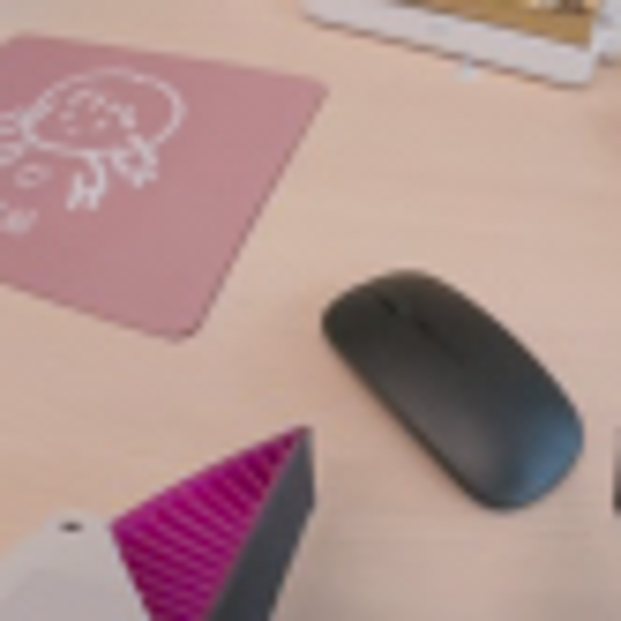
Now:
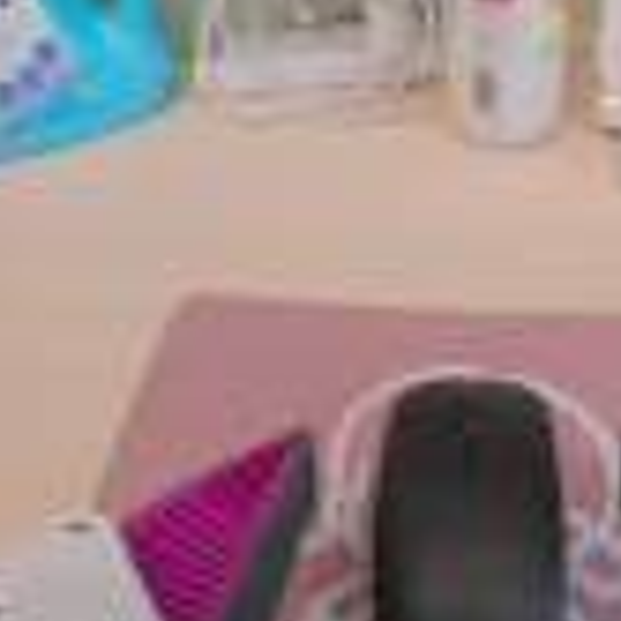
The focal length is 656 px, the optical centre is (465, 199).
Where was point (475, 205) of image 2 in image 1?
[198, 12]
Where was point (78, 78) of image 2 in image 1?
out of view
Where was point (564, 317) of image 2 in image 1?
[204, 62]
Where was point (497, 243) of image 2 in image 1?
[196, 29]
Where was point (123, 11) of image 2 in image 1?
out of view
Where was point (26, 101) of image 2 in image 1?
out of view
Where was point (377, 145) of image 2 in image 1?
out of view
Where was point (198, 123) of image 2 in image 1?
out of view
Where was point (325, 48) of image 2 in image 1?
out of view
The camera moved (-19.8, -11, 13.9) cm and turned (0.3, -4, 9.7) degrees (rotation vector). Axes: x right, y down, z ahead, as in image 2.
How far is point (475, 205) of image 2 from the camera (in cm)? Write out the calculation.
In image 1: (198, 12)
Lens distortion: too large to triangulate
Depth ≈ 33.5 cm
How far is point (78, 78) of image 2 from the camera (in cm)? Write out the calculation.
In image 1: out of view, so can't triangulate
Depth ≈ 36.9 cm
